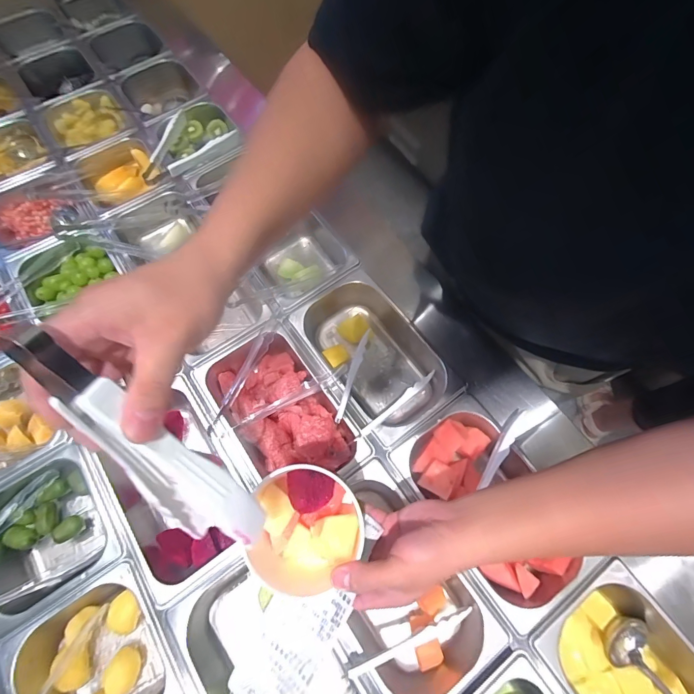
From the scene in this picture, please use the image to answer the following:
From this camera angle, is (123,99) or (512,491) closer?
(512,491)

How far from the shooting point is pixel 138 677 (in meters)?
0.444

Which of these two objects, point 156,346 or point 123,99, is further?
point 123,99

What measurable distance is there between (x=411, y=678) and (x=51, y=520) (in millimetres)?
488

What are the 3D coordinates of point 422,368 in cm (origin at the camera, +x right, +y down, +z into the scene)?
(12.1, 3.5, 60.9)

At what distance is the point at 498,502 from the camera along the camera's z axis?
337 millimetres

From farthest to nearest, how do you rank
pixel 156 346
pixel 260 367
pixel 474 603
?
pixel 260 367 > pixel 474 603 > pixel 156 346

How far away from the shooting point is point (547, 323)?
362 millimetres

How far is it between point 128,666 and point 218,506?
1.175 ft

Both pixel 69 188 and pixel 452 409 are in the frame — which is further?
pixel 69 188

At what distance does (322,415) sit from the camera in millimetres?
554

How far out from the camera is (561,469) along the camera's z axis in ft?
1.109

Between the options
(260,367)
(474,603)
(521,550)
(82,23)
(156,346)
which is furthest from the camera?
(82,23)

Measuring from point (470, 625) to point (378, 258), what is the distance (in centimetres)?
53.8

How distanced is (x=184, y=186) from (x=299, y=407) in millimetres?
477

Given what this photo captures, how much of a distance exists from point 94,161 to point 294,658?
83.5cm

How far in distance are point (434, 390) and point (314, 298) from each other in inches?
9.45

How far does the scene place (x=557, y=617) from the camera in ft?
1.433

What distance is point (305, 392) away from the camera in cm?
52.6

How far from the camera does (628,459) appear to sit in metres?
0.308

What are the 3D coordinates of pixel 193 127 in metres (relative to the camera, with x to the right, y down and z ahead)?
(-0.314, -0.450, 0.776)

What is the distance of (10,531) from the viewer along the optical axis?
0.469m

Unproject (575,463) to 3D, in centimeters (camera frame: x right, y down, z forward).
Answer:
(20.2, 10.4, 33.5)
